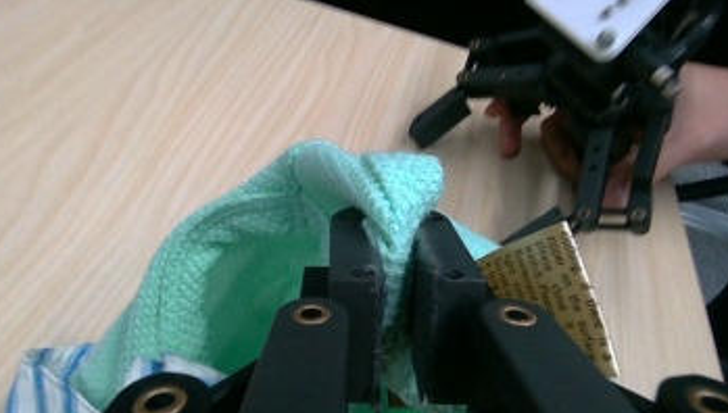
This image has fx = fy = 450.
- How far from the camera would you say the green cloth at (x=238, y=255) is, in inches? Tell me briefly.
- The camera is 6 inches from the green cloth at (x=238, y=255).
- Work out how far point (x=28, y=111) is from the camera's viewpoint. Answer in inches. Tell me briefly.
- It's 10 inches away.
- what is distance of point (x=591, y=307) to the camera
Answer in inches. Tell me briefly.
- 3 inches, roughly.
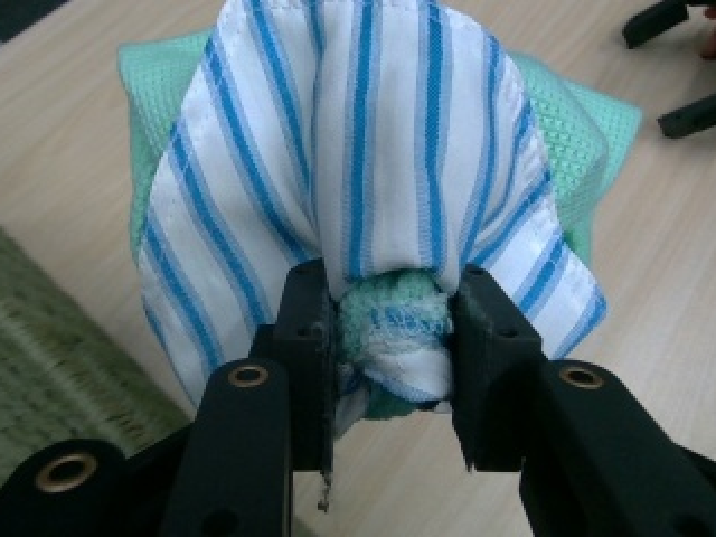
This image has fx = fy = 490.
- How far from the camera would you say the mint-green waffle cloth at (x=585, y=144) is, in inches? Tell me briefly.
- The camera is 5 inches from the mint-green waffle cloth at (x=585, y=144).
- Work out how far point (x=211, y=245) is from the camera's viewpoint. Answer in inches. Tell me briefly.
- It's 4 inches away.
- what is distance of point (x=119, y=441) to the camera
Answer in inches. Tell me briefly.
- 5 inches, roughly.
